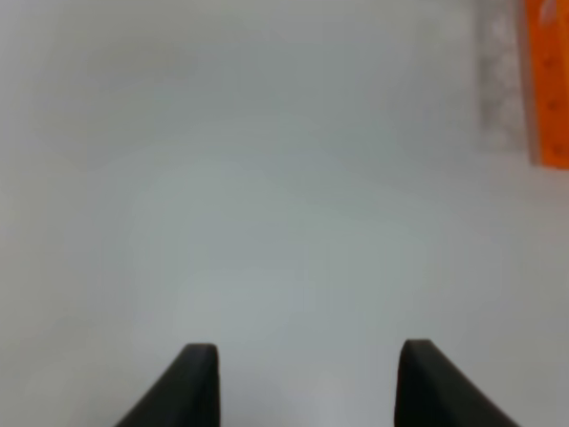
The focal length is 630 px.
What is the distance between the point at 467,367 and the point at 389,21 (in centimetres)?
25.8

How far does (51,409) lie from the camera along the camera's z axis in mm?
376

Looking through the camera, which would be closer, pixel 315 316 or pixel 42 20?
pixel 315 316

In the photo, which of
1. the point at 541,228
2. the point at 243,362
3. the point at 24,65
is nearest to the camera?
the point at 243,362

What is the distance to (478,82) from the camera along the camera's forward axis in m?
0.46

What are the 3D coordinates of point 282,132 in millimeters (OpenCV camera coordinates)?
(-1, -56, 447)

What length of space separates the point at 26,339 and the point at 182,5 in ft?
0.86

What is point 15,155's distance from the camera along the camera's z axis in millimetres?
436

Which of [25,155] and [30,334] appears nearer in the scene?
[30,334]

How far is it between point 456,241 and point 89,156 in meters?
0.25

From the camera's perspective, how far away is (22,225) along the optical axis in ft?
1.37

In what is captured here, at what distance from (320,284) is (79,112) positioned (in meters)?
0.21

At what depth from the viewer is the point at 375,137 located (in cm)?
44.7

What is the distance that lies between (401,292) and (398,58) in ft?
0.58

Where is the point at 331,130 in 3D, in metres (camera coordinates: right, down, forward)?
(0.033, -0.058, 0.448)

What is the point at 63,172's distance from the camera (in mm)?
432

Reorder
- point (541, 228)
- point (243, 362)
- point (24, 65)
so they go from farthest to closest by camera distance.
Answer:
point (24, 65) → point (541, 228) → point (243, 362)

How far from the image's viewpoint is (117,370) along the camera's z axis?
38.5cm

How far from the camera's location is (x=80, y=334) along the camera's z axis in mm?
393

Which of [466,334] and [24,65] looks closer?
[466,334]

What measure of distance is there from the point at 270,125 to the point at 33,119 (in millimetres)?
163

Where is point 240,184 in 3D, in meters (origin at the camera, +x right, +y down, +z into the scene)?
(-0.030, -0.020, 0.432)

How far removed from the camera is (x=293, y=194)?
1.410ft
